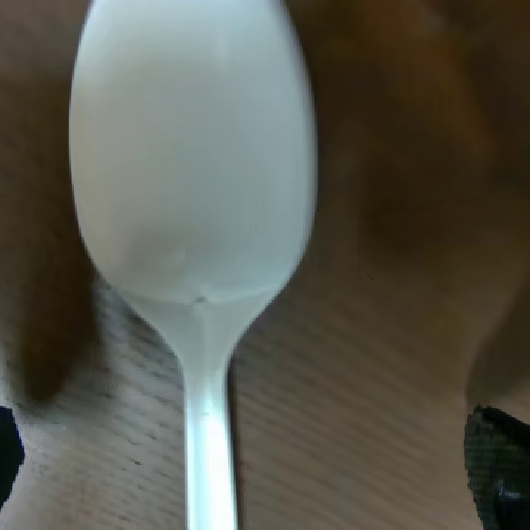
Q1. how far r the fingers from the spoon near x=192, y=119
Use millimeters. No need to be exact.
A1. 61 mm.

